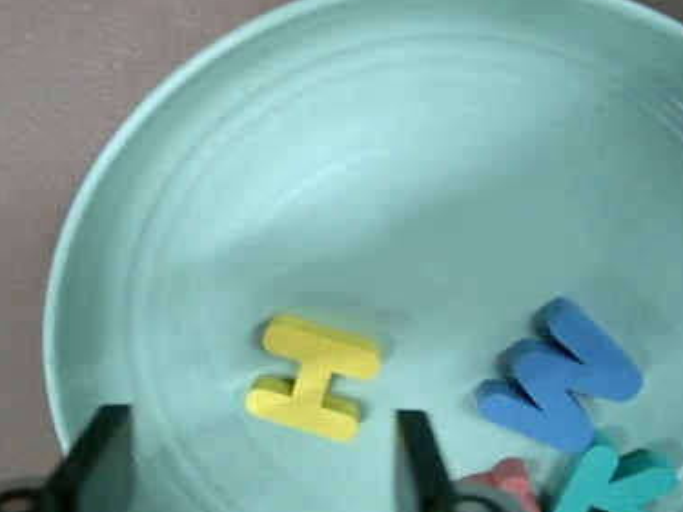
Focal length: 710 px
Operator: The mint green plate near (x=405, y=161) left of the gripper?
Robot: No.
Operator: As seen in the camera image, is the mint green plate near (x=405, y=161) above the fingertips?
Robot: Yes.
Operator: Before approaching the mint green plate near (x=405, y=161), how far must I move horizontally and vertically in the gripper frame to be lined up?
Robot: Go 3.5 centimeters to the right and 7.0 centimeters up.
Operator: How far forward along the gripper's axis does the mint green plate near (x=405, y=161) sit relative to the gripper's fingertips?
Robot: I'd say 2.5 centimeters.
